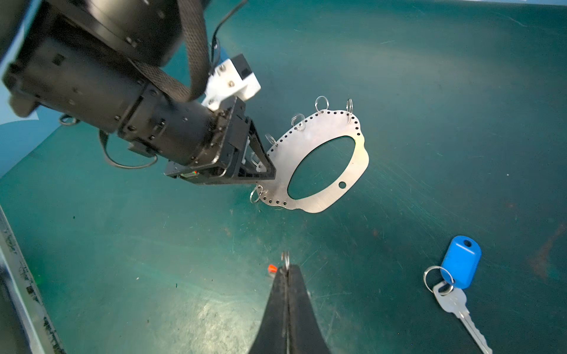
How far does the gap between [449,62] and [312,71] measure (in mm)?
207

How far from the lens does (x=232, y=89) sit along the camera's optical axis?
175 millimetres

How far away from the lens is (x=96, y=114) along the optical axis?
0.131 metres

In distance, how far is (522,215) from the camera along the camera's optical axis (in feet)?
0.638

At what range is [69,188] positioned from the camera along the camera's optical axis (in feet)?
1.145

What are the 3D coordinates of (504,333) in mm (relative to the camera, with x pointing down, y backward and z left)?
(131, -161, -177)

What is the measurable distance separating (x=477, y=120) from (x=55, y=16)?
389 mm

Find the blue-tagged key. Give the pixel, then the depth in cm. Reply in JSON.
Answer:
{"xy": [460, 266], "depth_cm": 18.1}

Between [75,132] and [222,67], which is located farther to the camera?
[75,132]

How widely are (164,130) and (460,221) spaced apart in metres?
0.286

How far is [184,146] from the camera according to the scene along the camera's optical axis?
0.162m

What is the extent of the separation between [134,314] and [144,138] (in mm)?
211

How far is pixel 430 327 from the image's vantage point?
0.172 meters

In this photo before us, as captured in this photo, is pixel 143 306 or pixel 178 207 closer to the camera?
pixel 143 306

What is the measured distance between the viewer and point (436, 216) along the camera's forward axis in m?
0.210

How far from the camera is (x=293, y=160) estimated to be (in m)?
0.277

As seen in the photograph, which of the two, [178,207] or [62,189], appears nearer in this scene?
[178,207]

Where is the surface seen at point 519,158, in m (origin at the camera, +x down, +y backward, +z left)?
(-0.002, -0.218, -0.257)

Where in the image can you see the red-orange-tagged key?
(272, 269)
